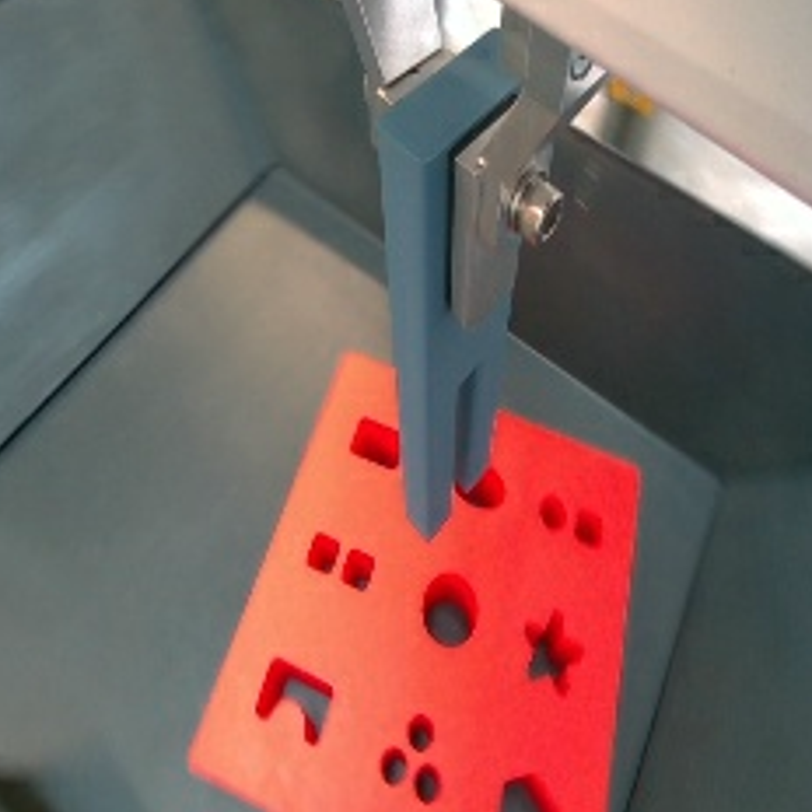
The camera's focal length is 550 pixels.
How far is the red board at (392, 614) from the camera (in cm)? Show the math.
Real size ≈ 22.9 cm
Edge pixels: (265, 565), (618, 701)
Size in pixels = √((618 − 265)² + (701 − 565)²) = 378 px
Distance from the camera = focal length × real size ÷ size in pixels = 550 × 22.9 ÷ 378 = 33.3 cm
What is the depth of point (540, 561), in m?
0.36
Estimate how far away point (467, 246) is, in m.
0.13
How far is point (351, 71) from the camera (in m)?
0.47
